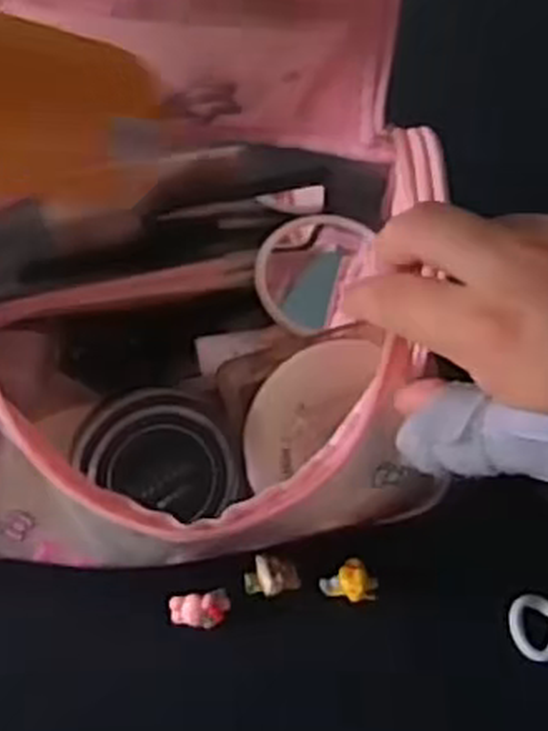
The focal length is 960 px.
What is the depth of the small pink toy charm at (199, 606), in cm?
43.1
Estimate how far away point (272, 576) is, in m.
0.433
